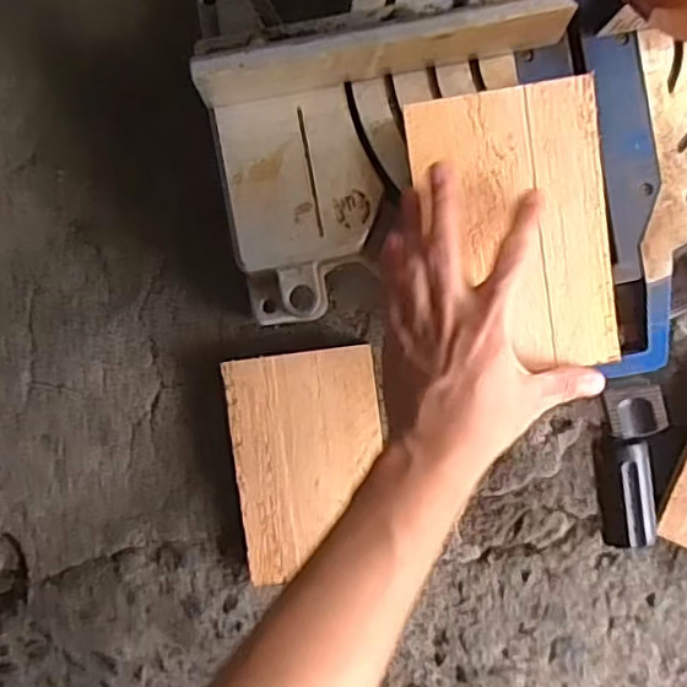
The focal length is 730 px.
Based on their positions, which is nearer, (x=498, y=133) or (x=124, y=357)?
(x=498, y=133)

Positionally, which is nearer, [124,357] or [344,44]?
[344,44]

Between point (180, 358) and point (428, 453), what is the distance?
253 mm

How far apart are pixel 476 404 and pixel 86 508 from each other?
1.123ft

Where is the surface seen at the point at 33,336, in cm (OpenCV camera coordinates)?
(-24.2, -0.5, 56.9)

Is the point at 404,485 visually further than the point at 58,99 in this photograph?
No

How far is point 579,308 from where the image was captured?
17.74 inches

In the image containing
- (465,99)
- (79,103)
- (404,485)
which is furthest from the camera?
(79,103)

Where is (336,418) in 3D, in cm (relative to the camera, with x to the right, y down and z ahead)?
(-0.5, 5.7, 55.0)

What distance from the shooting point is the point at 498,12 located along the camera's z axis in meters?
0.41

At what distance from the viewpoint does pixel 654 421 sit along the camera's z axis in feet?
1.54

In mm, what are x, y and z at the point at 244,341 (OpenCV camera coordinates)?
(-76, -1, 558)

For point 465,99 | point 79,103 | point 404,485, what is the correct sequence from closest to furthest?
point 404,485, point 465,99, point 79,103

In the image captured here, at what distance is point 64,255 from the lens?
56.5 centimetres

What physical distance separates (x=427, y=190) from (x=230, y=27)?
7.98 inches

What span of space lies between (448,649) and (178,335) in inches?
12.83

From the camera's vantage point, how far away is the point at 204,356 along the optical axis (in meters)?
0.56

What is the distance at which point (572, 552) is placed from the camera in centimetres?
57.0

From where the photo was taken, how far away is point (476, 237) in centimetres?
44.9

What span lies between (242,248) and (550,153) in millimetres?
201

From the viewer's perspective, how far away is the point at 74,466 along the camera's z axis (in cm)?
57.4

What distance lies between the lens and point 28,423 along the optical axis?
573 millimetres

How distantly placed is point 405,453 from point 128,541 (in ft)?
0.96
